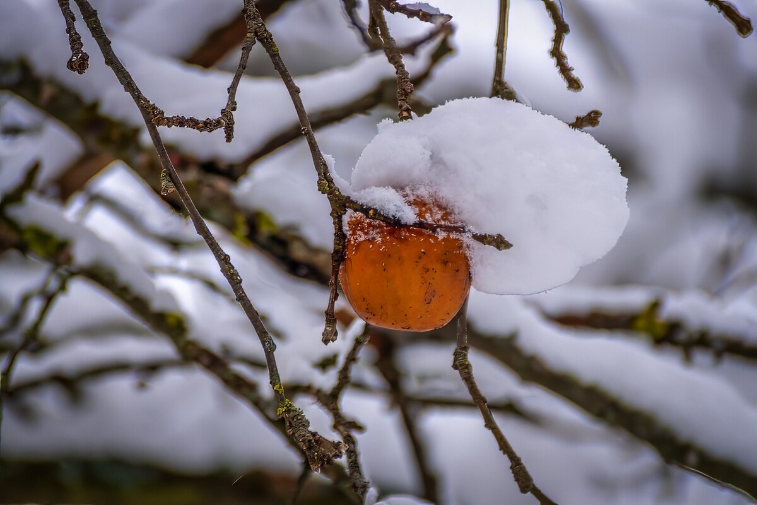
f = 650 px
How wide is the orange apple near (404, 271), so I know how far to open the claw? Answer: approx. 0.065 metres
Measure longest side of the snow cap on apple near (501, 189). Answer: approx. 0.135 metres
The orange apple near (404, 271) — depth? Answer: approx. 0.324 metres
